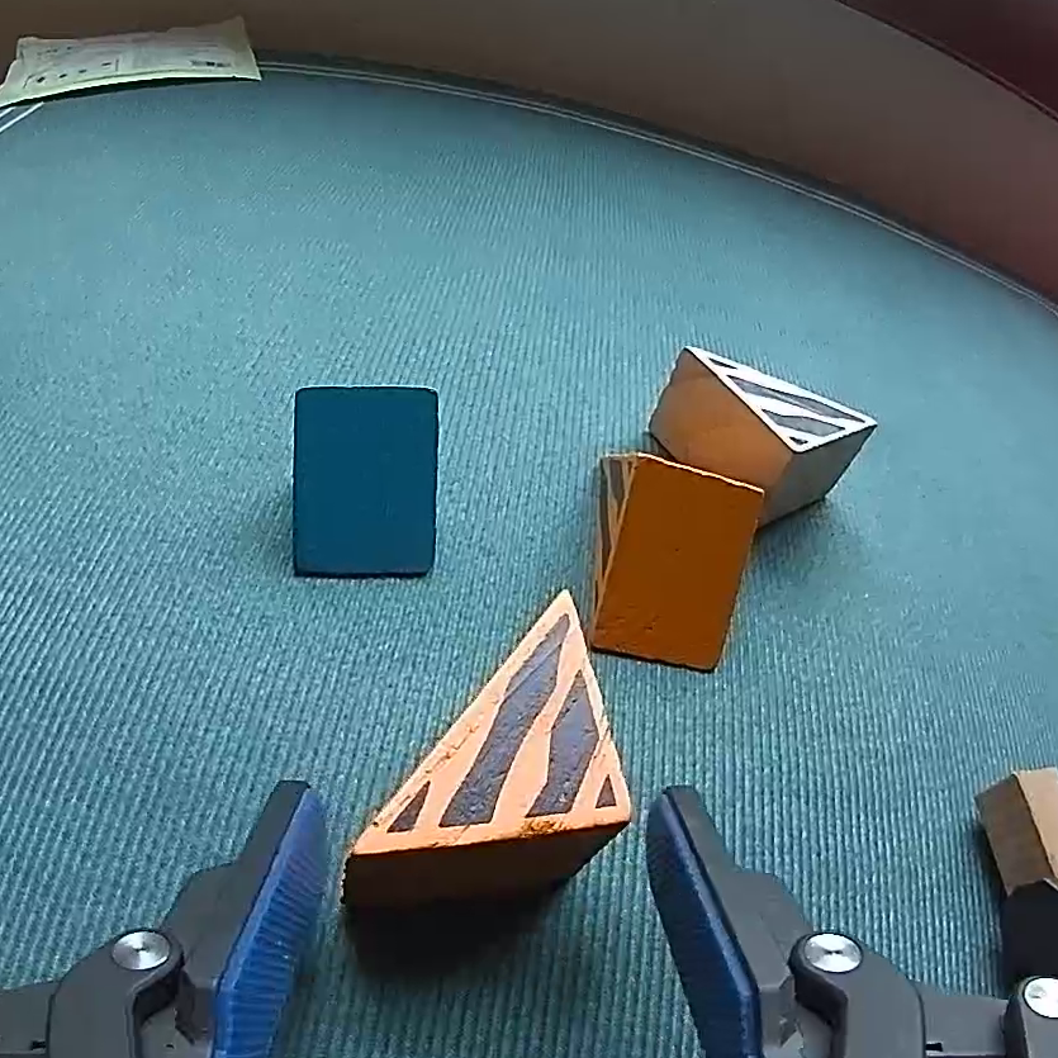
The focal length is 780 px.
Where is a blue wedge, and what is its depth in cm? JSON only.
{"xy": [366, 480], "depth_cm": 15.7}
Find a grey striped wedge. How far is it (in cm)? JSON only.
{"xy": [759, 430], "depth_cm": 17.5}
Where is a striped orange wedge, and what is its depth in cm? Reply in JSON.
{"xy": [499, 772], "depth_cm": 10.9}
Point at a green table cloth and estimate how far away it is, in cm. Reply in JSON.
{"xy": [100, 271], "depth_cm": 21.0}
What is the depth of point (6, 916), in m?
0.105
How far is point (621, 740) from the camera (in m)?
0.150
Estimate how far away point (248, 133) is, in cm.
28.8
